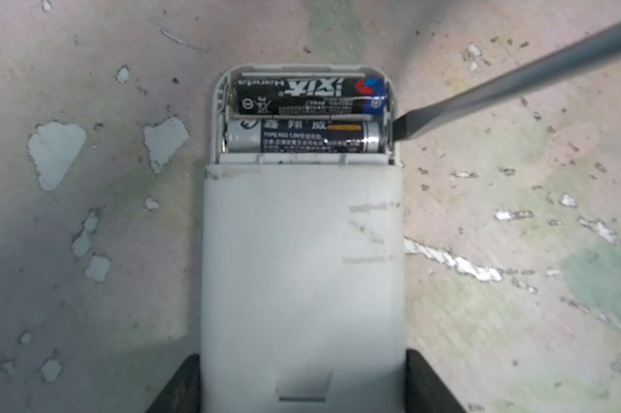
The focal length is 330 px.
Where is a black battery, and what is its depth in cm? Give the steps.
Location: (265, 96)
Endpoints: (234, 95), (386, 95)
Apparent size = 386 - 234 = 152 px
True size ≈ 4.4 cm
Distance = focal length × true size / apparent size = 330 × 4.4 / 152 = 9.6 cm
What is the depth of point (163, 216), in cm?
10.5
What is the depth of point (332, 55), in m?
0.108
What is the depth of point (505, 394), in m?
0.097
